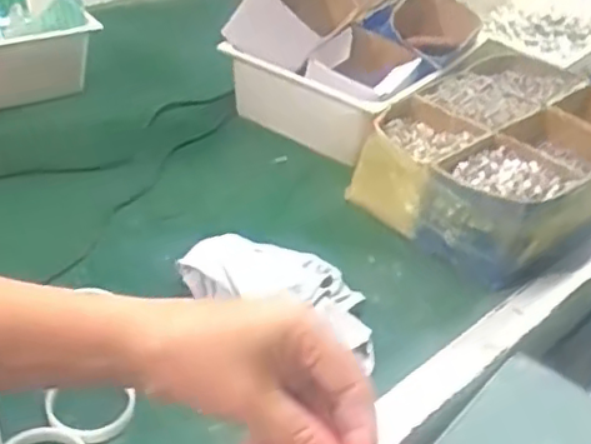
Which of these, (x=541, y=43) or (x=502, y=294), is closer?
(x=502, y=294)

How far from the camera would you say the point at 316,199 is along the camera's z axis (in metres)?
1.089

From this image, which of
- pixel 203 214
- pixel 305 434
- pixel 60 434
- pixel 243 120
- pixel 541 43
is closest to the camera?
pixel 305 434

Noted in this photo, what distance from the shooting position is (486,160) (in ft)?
3.278

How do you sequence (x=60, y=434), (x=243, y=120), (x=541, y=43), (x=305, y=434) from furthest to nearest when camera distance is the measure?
(x=541, y=43) → (x=243, y=120) → (x=60, y=434) → (x=305, y=434)

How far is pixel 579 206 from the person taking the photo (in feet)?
3.154

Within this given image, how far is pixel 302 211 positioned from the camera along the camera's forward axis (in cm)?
108.6

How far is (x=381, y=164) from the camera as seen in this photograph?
102.2 cm

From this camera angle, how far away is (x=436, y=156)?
3.355 feet

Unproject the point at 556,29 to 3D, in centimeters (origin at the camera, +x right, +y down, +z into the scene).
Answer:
(47.5, -35.0, 144.2)

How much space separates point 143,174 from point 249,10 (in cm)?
27.8

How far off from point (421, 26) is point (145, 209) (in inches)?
19.20

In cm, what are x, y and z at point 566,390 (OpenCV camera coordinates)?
(29.7, 18.6, 84.9)

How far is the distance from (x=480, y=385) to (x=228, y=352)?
575 millimetres

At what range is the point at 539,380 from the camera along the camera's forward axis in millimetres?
851

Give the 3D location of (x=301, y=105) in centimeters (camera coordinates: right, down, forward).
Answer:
(0.9, -17.4, 115.2)

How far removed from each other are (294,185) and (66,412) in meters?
0.536

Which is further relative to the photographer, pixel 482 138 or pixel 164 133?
pixel 164 133

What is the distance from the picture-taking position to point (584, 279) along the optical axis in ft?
3.262

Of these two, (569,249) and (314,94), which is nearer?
(569,249)

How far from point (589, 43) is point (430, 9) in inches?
16.78

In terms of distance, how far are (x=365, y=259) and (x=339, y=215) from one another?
0.234ft

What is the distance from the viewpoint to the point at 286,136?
117.0cm
